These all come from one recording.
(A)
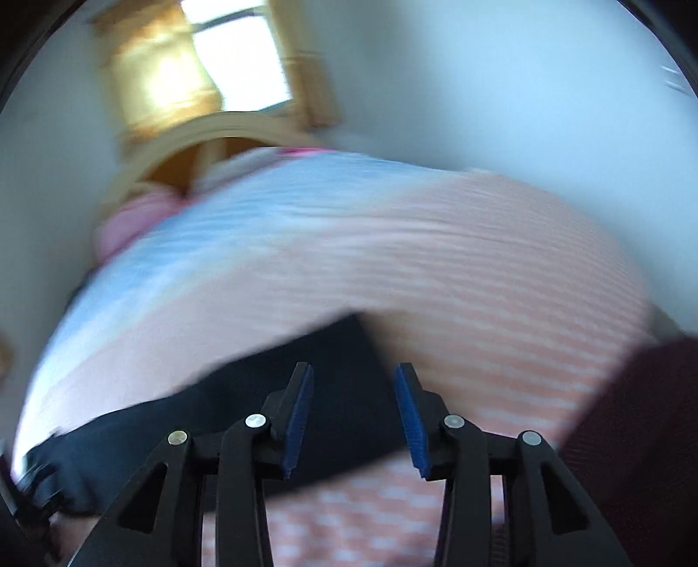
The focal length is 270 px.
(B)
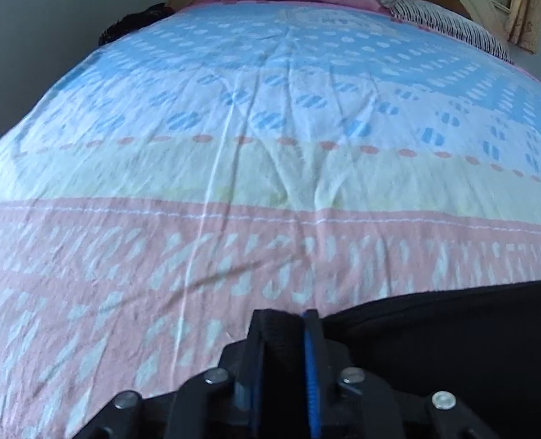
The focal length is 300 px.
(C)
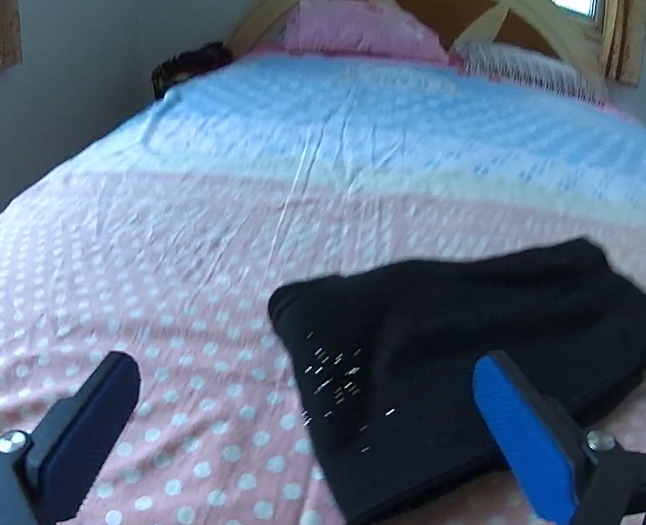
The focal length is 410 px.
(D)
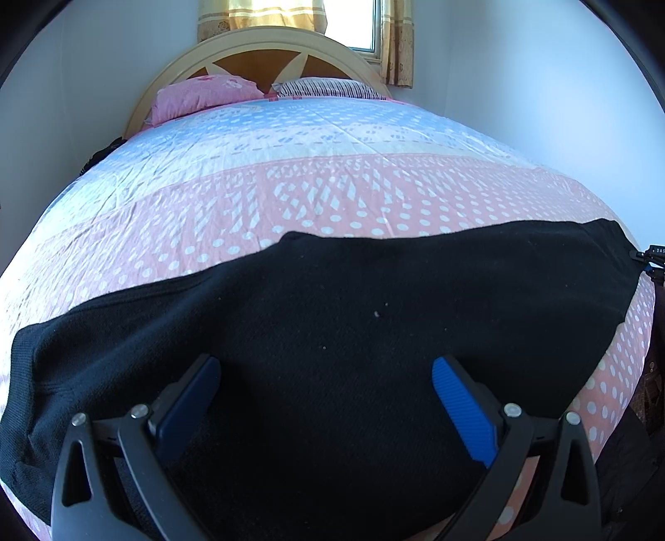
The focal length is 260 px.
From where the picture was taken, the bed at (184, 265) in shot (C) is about 32.3cm away.
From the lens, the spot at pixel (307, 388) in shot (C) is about 20.9cm away.
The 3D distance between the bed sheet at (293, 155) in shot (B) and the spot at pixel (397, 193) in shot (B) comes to 7.4cm.
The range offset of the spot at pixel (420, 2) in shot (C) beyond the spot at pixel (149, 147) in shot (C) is 97.0cm.
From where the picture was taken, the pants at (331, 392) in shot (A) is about 19.1cm away.
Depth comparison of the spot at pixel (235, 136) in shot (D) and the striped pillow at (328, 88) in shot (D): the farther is the striped pillow at (328, 88) in shot (D).
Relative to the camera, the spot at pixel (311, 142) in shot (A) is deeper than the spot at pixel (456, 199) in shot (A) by 121.0cm.
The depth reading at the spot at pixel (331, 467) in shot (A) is 15.2cm.
